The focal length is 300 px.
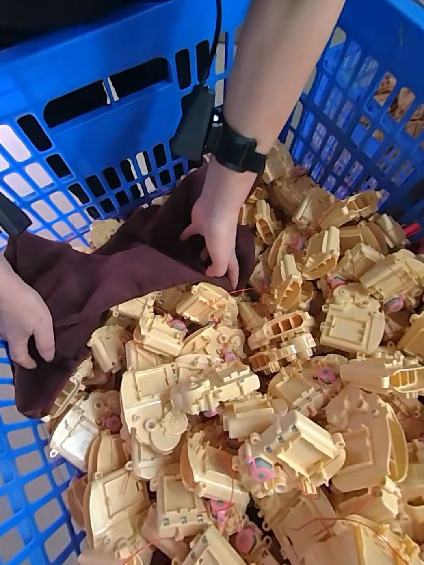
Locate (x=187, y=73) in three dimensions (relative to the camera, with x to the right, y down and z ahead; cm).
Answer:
(-3.3, -27.4, 39.3)

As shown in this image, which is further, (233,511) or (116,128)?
(116,128)

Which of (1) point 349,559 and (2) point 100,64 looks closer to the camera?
(1) point 349,559

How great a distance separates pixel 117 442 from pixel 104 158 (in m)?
0.396

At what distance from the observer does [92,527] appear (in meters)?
0.306

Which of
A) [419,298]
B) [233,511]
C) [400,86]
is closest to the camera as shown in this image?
[233,511]

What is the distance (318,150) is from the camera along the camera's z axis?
20.04 inches

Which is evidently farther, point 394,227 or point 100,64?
point 394,227

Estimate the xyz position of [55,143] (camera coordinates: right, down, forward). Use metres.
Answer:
(-0.197, -0.176, 0.379)

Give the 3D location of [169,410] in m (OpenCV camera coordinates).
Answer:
(-0.049, 0.149, 0.348)

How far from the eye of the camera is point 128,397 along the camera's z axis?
34.8cm

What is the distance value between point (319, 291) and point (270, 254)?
10.1 cm

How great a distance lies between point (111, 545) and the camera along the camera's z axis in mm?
310

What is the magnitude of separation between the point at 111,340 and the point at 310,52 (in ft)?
1.375

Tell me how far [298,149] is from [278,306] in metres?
0.298

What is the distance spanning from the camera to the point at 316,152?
1.689ft

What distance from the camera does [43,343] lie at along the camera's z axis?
39.2cm

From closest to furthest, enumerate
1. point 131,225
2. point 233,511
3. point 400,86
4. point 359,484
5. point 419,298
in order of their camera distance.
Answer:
point 359,484 < point 233,511 < point 400,86 < point 419,298 < point 131,225

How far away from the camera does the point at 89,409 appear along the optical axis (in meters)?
0.409

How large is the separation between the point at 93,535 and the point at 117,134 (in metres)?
0.480

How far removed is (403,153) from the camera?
38.2cm

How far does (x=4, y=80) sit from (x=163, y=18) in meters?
0.179

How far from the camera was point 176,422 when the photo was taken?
1.118 ft
